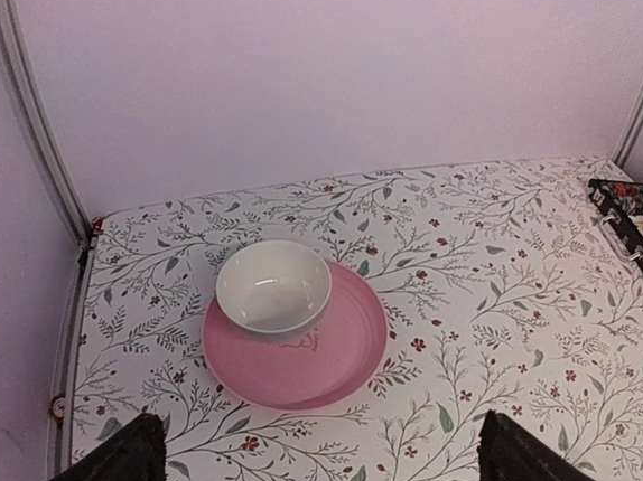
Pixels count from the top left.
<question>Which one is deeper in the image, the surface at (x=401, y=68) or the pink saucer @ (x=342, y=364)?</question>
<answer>the surface at (x=401, y=68)</answer>
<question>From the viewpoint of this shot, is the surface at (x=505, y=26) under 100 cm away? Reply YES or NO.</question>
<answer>YES</answer>
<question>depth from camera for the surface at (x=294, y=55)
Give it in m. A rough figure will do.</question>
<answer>roughly 0.47 m</answer>
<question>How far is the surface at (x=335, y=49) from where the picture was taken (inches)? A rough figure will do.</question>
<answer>roughly 19 in</answer>
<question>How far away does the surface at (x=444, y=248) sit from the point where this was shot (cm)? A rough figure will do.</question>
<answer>roughly 51 cm</answer>
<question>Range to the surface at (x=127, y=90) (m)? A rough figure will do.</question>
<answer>roughly 0.43 m</answer>
